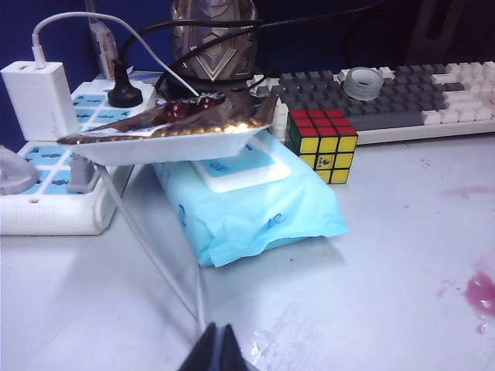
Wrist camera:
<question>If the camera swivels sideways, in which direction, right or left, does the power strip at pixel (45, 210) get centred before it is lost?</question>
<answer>Left.</answer>
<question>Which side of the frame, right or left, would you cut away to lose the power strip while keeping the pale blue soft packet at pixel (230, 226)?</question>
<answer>Left.</answer>
